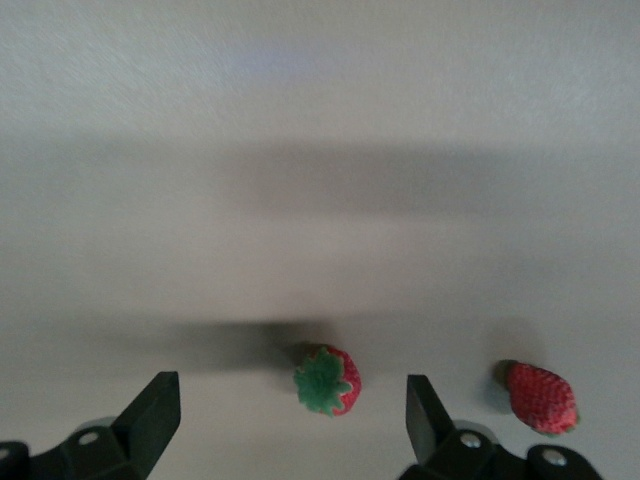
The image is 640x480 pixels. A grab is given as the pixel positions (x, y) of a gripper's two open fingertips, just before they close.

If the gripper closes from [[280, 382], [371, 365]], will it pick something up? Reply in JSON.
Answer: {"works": true}

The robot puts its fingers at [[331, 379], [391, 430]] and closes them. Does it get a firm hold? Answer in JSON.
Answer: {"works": false, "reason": "finger_hits_object"}

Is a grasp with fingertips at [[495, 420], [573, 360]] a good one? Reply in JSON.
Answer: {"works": true}

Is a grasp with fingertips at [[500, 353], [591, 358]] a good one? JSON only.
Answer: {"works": false, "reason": "slips"}

